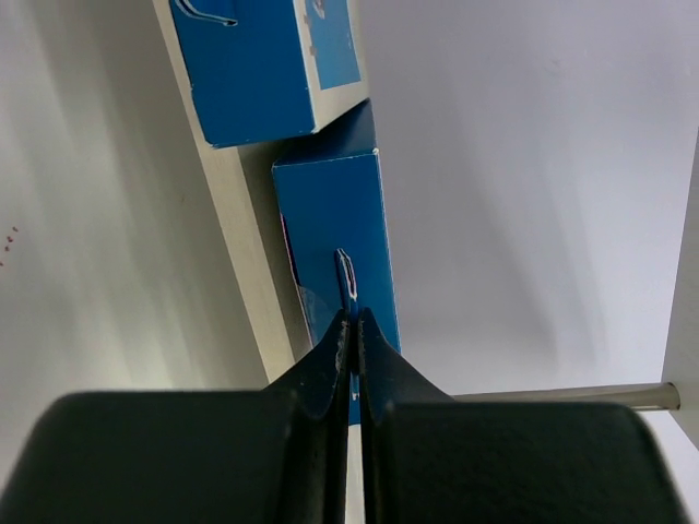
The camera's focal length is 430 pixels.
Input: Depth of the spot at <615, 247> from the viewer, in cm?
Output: 44.9 centimeters
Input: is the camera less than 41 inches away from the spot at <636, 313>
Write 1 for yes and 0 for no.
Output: 1
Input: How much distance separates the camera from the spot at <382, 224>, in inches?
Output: 5.6 inches
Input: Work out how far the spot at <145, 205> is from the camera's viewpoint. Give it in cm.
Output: 19.6 centimeters
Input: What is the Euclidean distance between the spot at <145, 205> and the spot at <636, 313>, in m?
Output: 0.485 meters
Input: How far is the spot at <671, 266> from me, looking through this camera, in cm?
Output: 44.6 centimeters
